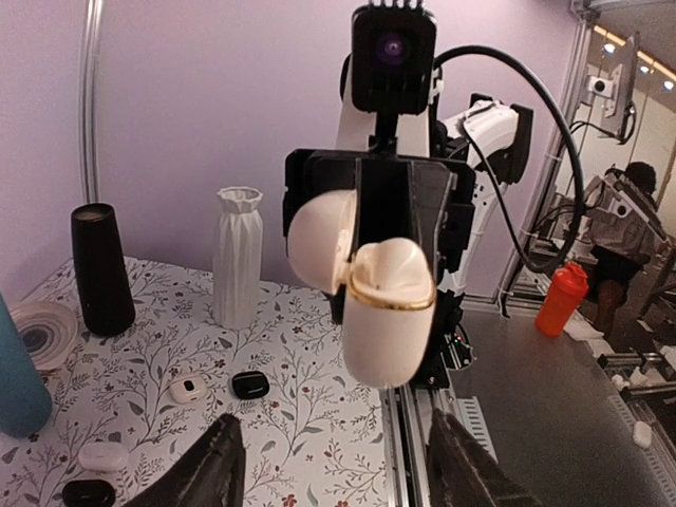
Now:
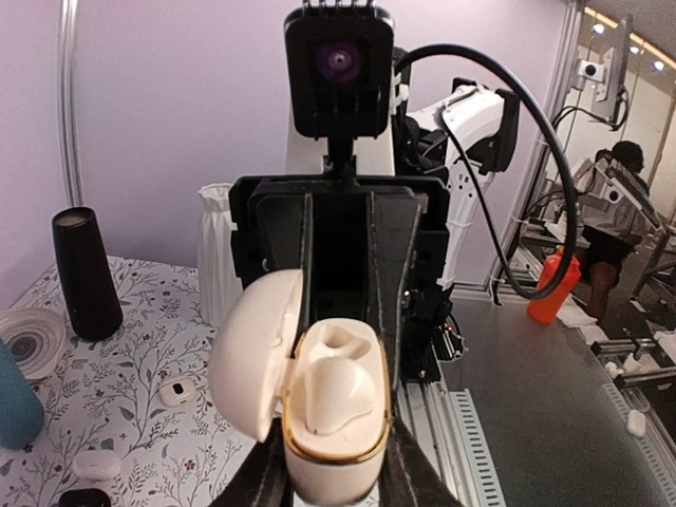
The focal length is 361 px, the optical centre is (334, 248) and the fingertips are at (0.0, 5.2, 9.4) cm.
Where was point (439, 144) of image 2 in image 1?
[462, 149]
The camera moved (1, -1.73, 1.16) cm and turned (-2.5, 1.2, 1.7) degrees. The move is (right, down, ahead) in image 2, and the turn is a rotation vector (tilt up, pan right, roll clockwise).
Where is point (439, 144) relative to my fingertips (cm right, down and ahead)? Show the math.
Match in image 1: (462, 149)
Lens distortion: too large to triangulate
Estimated depth ~ 27.7 cm
Right of the camera ~ 8.6 cm
Down from the camera ~ -8.5 cm
From the fingertips = (right, down, depth) - fingertips = (8.6, -8.5, 27.7) - (0.0, 5.2, 9.4) = (8.6, -13.7, 18.3) cm
Between the fingers? no
